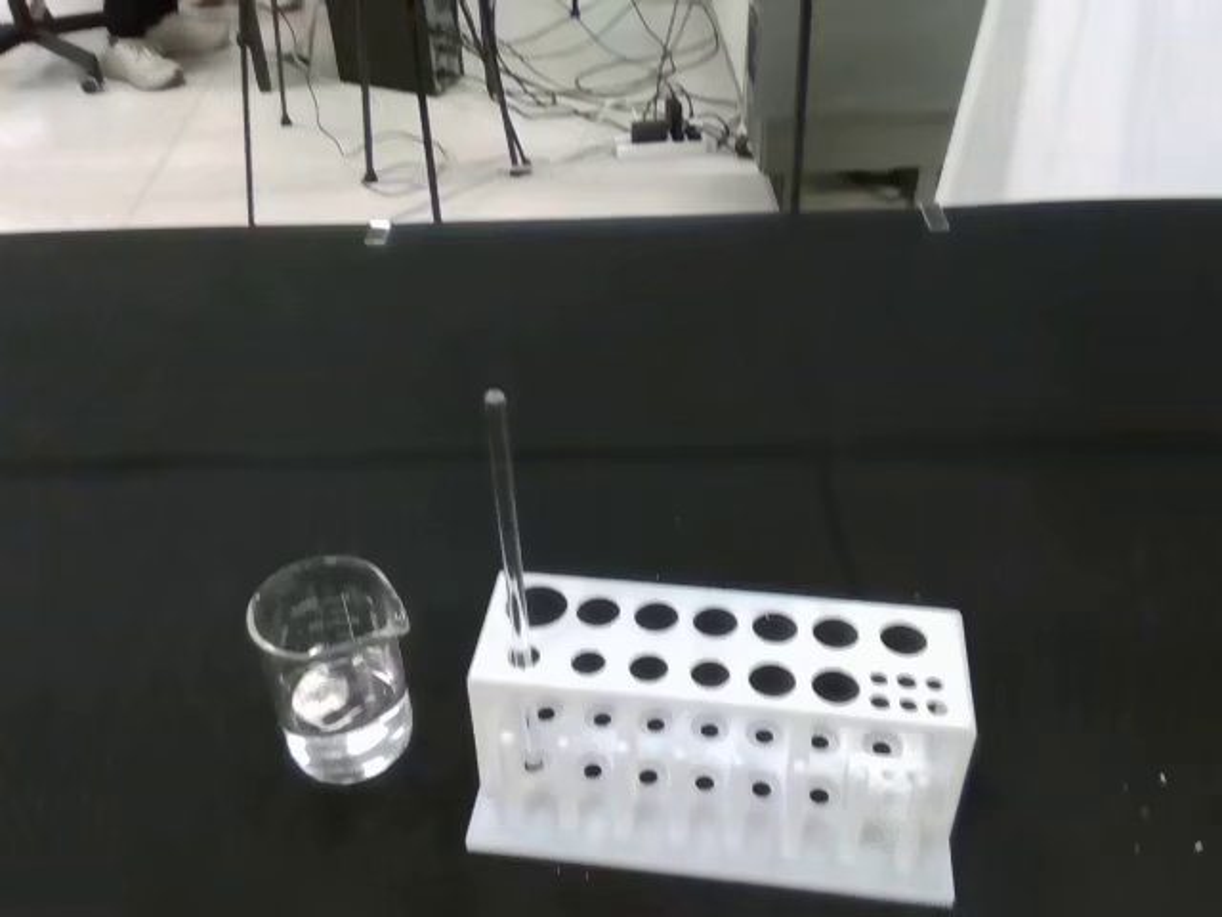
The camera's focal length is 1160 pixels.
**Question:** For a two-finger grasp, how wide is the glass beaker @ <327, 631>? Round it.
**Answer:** Approx. 2 inches

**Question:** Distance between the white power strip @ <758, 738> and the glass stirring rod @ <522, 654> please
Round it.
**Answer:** Approx. 5 inches

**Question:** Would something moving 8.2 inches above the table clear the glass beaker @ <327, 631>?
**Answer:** Yes

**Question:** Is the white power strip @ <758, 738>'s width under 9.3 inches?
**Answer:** Yes

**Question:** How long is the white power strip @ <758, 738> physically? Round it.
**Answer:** Approx. 9 inches

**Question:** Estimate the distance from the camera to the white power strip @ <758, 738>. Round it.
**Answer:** Approx. 21 inches

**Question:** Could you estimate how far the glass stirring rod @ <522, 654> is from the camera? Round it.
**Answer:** Approx. 21 inches

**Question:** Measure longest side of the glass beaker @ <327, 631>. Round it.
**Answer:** Approx. 5 inches

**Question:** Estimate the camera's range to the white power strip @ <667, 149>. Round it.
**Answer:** Approx. 116 inches

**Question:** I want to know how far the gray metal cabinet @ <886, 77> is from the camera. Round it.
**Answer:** Approx. 94 inches

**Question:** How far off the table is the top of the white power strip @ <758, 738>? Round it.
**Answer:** Approx. 4 inches

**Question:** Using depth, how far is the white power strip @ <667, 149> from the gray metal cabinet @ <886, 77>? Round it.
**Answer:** Approx. 28 inches

